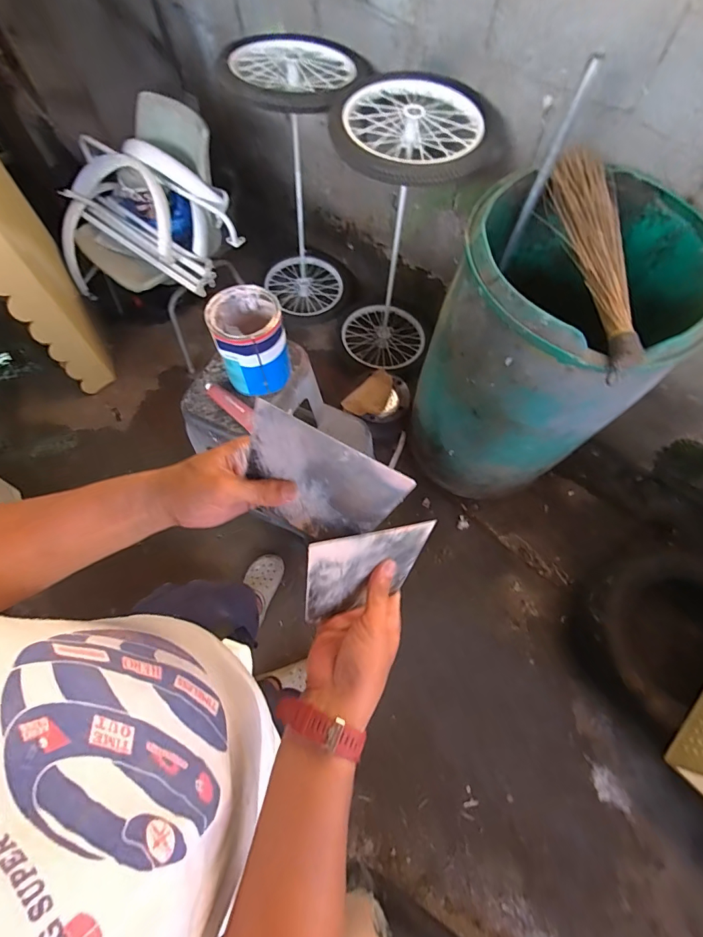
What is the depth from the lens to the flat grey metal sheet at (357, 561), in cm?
39.9
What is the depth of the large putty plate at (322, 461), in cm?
36.2
